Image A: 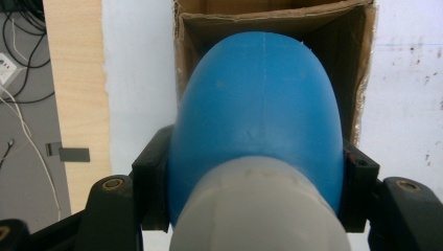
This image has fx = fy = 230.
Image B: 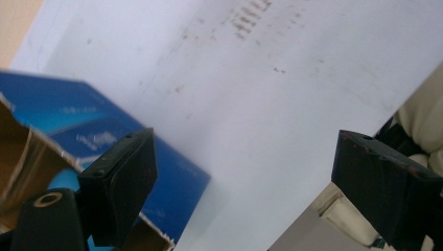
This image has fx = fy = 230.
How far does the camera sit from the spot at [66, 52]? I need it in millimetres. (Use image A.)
301 millimetres.

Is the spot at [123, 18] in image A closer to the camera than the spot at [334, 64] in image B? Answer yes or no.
Yes.

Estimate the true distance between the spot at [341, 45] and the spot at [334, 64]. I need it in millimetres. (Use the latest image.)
28 millimetres.

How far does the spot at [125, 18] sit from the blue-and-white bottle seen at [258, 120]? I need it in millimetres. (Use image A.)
278 millimetres.

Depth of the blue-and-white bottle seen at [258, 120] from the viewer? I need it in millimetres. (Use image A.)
71 millimetres.

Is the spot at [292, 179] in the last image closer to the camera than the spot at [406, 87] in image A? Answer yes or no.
No.

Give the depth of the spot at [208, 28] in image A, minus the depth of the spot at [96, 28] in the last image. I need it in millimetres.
-202 millimetres.

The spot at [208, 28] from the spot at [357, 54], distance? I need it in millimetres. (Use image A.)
85 millimetres.

